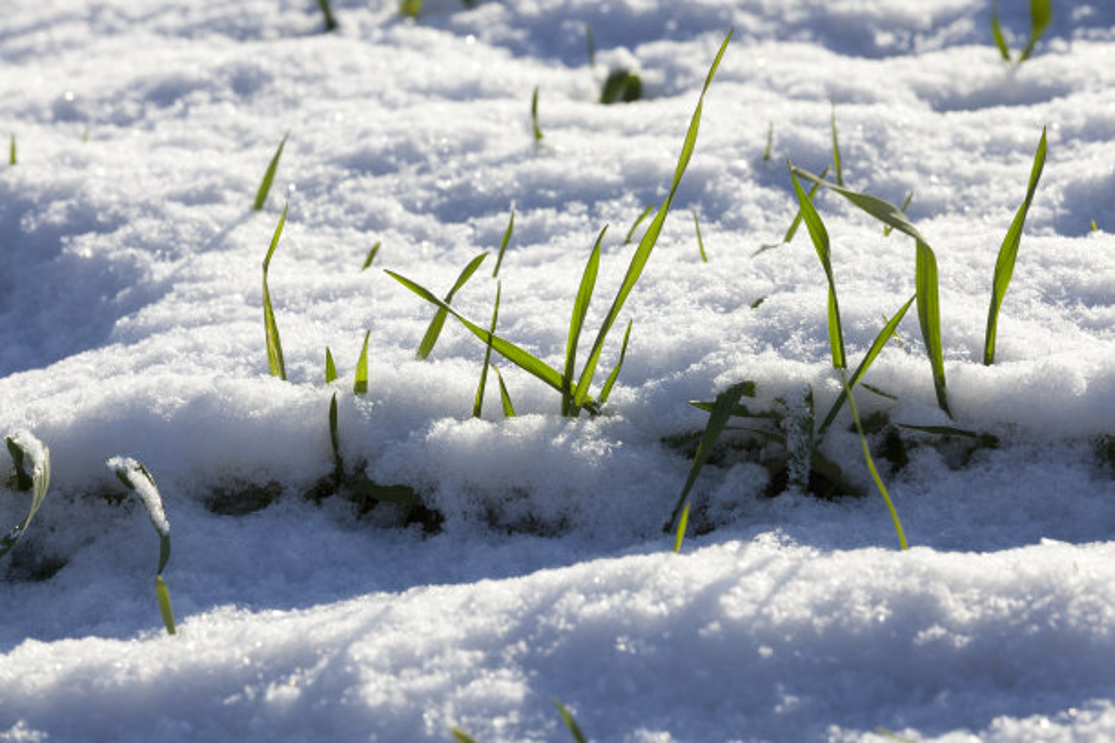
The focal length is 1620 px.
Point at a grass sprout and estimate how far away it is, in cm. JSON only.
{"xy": [1010, 254], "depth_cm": 42.7}
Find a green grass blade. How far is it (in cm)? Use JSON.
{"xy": [647, 235], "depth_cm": 43.2}
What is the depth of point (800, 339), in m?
0.444
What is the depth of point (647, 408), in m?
0.433
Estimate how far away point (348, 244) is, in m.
0.558
